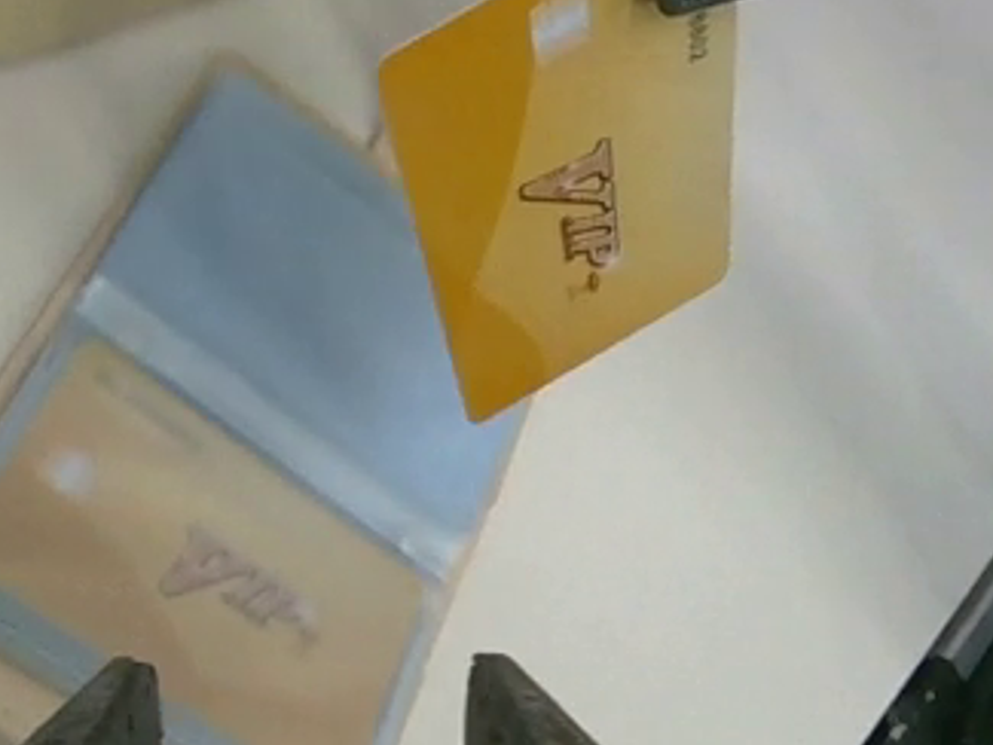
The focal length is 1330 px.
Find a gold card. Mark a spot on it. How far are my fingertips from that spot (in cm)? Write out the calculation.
Where the fingertips would meet: pixel (309, 689), depth ≈ 14.9 cm
Gold card: pixel (560, 99), depth ≈ 18.5 cm
Ahead = object depth - fingertip depth = 18.5 - 14.9 = 3.6 cm
Right of the fingertips ≈ 3.5 cm
Down from the fingertips ≈ -7.8 cm
Total distance = √(ahead² + right² + down²) = √(3.6² + 3.5² + (-7.8)²) = 9.3 cm
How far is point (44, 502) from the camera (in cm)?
23.2
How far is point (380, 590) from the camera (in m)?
0.27
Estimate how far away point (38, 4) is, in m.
0.24
